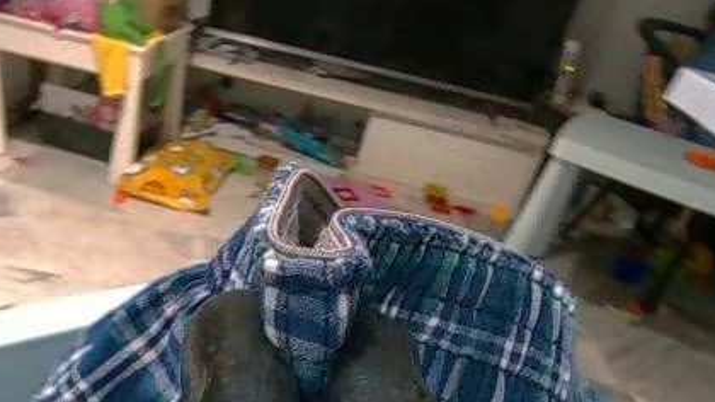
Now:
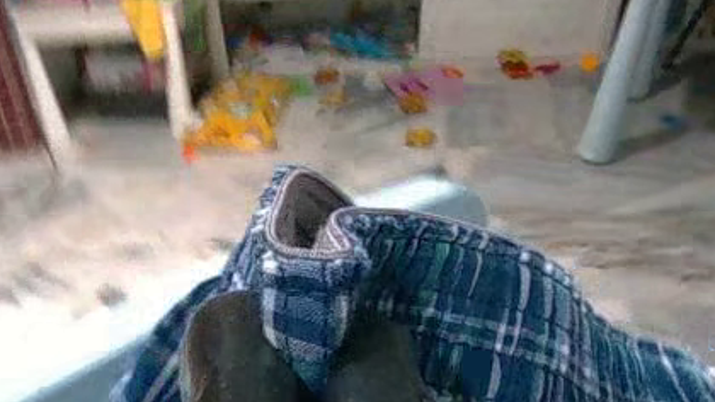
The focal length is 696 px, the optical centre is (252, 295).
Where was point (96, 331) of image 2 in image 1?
[42, 315]
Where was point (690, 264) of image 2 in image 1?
out of view
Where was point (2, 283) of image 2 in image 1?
out of view
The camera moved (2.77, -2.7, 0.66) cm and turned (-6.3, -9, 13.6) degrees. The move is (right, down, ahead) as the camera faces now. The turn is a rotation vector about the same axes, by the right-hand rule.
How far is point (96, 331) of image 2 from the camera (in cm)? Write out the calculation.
In image 1: (42, 315)
Lens distortion: small
Corrected for the turn = (42, 315) rotated by (6.3, 9, -13.6) degrees = (157, 274)
Parallax in x = 157 − 96 = 61 px
Pixels from centre = 157 − 252 = -95 px
Depth = (focal length × move right − pixels from centre × move ahead) ÷ parallax = (696 × 2.77 − (-95) × 0.66) ÷ 61 = (1927.92 − (-62.7)) ÷ 61 = 1990.62 ÷ 61 = 32.6 cm
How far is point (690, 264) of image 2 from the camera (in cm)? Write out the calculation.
In image 1: out of view, so can't triangulate
Depth ≈ 130.8 cm
